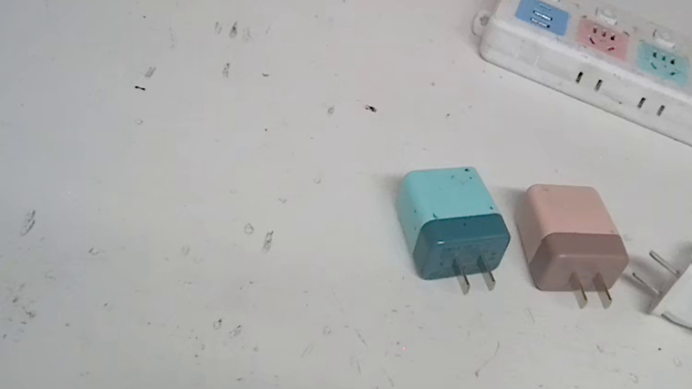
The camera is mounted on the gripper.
Input: Which would a vertical shutter slit moving right-to-left across the frame expose first, the pink plug @ [571, 237] or the turquoise plug @ [453, 227]?
[A] the turquoise plug [B] the pink plug
Output: B
Input: A hand reaching in from which edge of the photo is more likely to knock the pink plug @ [571, 237], right or left?
[A] left [B] right
Output: B
